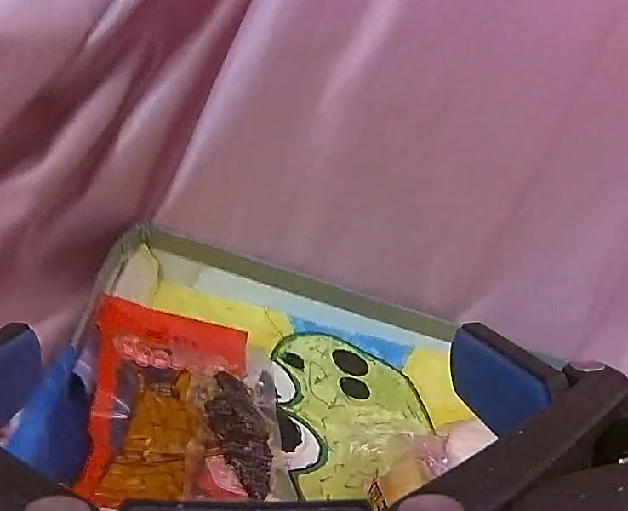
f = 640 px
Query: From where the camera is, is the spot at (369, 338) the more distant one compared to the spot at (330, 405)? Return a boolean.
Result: True
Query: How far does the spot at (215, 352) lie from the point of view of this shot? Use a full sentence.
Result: In this image, the depth of the spot at (215, 352) is roughly 31.8cm.
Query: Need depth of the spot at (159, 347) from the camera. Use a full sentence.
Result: The photo places the spot at (159, 347) at a depth of 30.5cm.
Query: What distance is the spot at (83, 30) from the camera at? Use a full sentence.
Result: The scene depth at the spot at (83, 30) is 29.3cm.
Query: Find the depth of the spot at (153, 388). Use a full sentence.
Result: The distance from the camera to the spot at (153, 388) is 27.9cm.
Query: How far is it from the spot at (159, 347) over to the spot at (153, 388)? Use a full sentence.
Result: The segment joining the spot at (159, 347) and the spot at (153, 388) has a length of 3.1cm.
